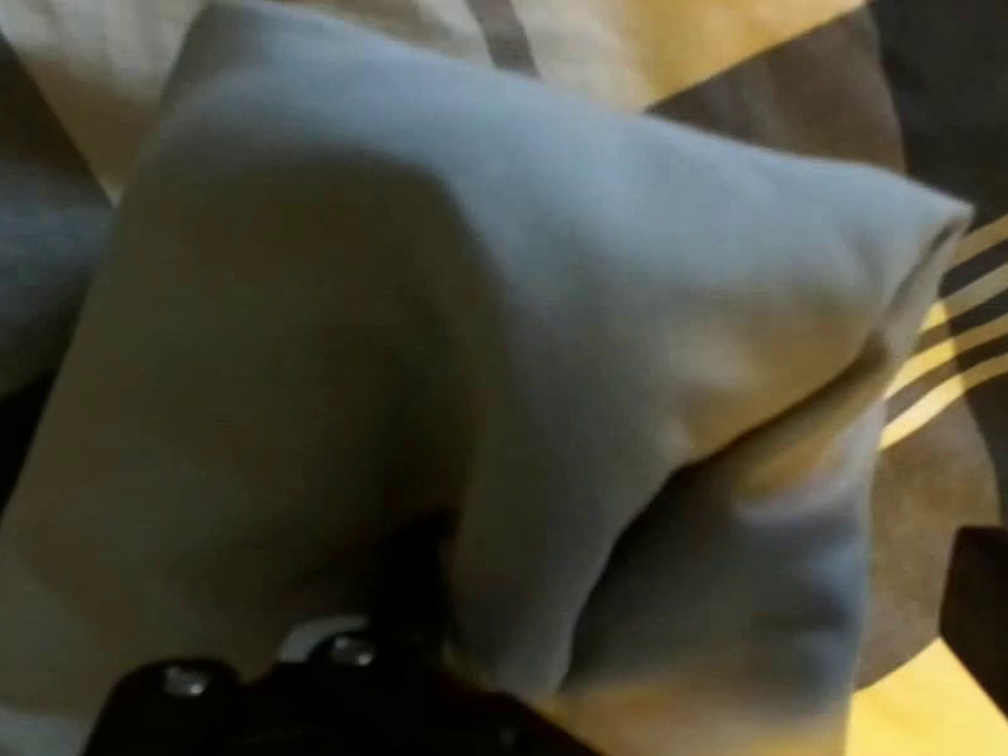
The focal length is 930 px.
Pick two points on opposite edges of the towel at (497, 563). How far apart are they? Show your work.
Actual span ≈ 12.6 cm
Endpoints: (36, 436), (854, 662)
Span in the image = √((854 - 36)² + (662 - 436)²) = 849 px
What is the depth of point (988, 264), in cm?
22.8
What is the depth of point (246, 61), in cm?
12.1
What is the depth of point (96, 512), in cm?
13.4
